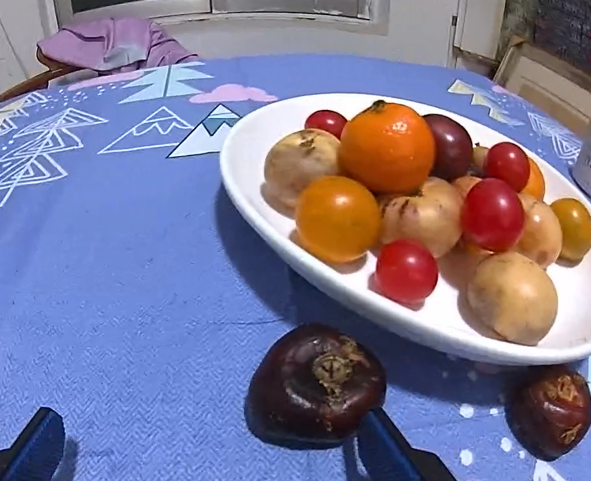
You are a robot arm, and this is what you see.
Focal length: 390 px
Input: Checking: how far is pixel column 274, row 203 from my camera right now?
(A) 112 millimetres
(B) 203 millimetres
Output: (B)
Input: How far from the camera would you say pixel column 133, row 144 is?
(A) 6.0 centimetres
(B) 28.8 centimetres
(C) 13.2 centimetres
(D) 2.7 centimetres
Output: (B)
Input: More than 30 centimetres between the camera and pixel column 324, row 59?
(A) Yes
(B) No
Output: (A)
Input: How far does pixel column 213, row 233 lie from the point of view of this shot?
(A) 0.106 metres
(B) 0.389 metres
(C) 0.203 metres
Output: (C)
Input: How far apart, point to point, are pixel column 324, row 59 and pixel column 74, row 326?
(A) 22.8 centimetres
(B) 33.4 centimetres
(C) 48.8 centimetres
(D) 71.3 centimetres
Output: (C)
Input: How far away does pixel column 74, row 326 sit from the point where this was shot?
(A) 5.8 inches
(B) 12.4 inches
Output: (A)
